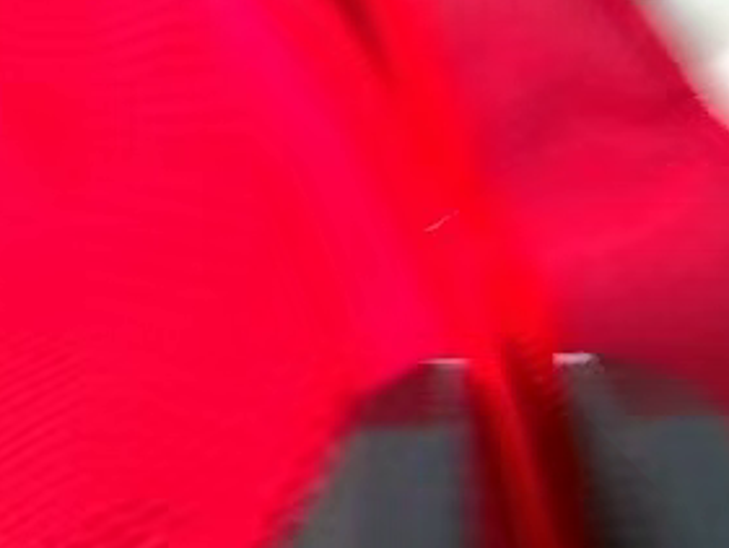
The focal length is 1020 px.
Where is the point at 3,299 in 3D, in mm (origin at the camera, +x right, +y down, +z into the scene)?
(-50, 4, 144)

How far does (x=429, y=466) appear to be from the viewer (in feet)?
0.24

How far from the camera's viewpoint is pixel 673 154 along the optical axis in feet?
0.36

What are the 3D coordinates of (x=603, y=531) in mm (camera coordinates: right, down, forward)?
(17, 18, 71)

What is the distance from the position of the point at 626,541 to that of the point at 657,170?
54mm

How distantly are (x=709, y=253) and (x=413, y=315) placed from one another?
31 millimetres

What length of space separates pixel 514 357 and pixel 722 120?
41 millimetres

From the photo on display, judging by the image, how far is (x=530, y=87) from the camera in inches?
4.69

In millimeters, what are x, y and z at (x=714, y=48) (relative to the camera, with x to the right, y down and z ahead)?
(44, -28, 126)

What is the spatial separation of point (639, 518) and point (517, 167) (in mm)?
55

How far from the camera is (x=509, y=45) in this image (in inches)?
4.82

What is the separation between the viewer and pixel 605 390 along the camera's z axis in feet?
0.27

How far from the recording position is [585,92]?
0.12 m

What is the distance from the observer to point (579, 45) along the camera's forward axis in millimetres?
120

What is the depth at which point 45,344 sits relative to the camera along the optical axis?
138 mm

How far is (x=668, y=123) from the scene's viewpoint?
0.372ft
